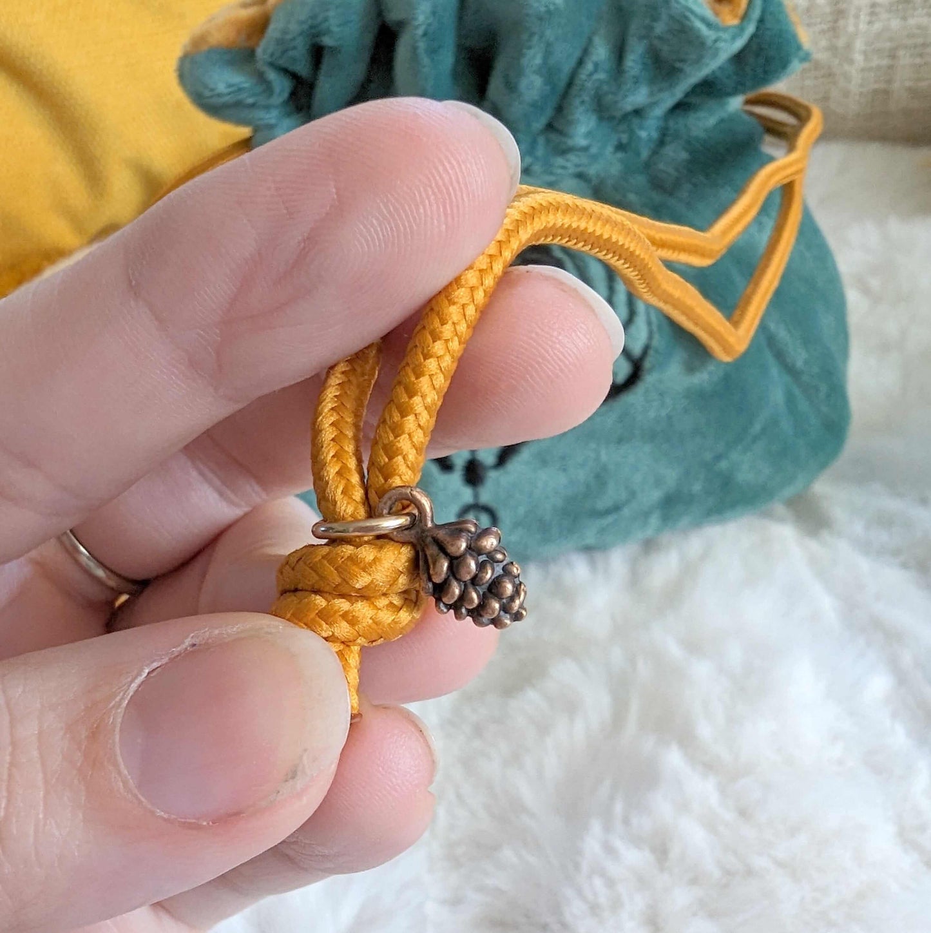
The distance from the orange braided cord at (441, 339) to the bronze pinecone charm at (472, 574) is 2cm.
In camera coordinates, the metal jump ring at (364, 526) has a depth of 10cm.
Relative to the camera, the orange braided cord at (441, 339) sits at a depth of 11cm.
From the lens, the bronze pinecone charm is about 10cm away.
